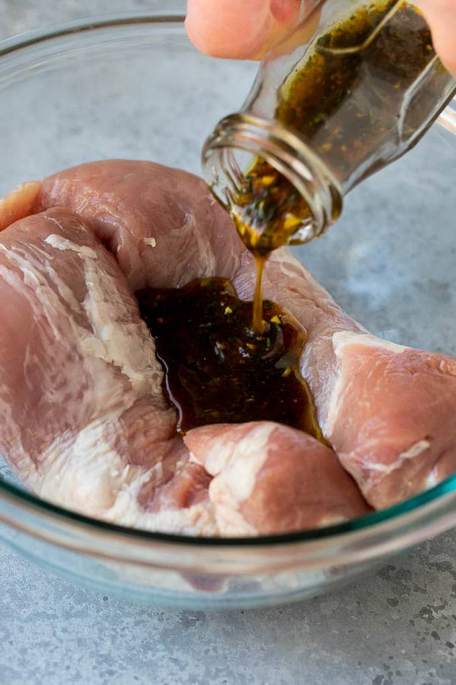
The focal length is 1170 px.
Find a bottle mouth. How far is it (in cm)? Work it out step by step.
Pixel: (279, 156)
Edge pixels: (211, 133), (341, 209)
Size in pixels = √((341 − 211)² + (209 − 133)²) = 151 px
True size ≈ 4.7 cm
Distance from the camera = focal length × true size ÷ size in pixels = 1170 × 4.7 ÷ 151 = 36.4 cm
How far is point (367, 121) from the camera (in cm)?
37.6
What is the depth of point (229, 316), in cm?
45.0
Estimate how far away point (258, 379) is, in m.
0.43
